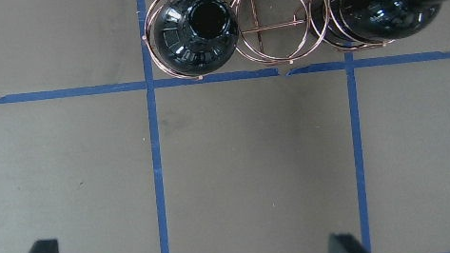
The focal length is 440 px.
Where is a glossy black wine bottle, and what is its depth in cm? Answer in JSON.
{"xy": [195, 30], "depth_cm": 27.1}
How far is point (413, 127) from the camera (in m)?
0.519
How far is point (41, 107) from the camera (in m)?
0.528
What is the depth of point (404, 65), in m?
0.519
